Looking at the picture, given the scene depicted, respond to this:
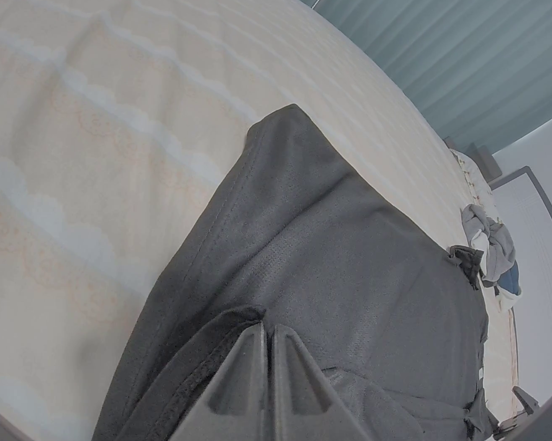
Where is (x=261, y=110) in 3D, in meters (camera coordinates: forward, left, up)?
(0.182, 0.013, 0.099)

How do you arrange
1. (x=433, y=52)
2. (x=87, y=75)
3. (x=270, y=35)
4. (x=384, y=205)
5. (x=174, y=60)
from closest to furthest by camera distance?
(x=87, y=75), (x=174, y=60), (x=384, y=205), (x=270, y=35), (x=433, y=52)

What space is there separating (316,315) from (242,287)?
5.2 cm

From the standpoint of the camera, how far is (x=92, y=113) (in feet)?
0.319

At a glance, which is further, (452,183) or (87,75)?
(452,183)

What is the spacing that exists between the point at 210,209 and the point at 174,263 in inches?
1.43

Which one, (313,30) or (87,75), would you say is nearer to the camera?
(87,75)

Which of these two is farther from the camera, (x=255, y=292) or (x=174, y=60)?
(x=174, y=60)

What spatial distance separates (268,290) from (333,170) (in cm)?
11.5

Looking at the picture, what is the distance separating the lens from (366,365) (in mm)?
137

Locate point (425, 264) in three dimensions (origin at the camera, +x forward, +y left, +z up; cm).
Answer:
(24.1, -18.9, -5.5)

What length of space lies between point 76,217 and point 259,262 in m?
0.096

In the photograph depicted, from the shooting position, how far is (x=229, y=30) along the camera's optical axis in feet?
0.729

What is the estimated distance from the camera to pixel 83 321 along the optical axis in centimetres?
6.7

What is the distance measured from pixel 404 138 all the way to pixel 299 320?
1.628 feet

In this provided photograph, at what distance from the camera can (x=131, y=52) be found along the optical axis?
0.127 m

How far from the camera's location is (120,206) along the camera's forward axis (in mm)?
93

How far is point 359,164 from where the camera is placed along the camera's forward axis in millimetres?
246

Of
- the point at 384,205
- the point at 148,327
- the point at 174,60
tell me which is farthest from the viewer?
the point at 384,205

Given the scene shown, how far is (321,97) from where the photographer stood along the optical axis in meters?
0.267

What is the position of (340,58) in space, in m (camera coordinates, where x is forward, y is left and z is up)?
(0.452, -0.162, 0.400)

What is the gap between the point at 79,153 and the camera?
8.7cm

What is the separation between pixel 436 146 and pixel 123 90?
1.021 m
